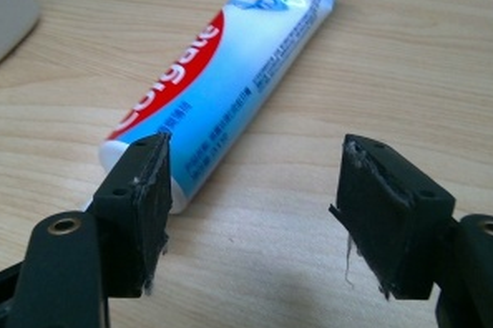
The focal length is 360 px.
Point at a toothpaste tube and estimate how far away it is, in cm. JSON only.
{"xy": [200, 105], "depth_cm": 13.4}
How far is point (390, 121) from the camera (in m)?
0.171
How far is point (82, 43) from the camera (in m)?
0.209
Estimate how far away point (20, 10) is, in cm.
20.1
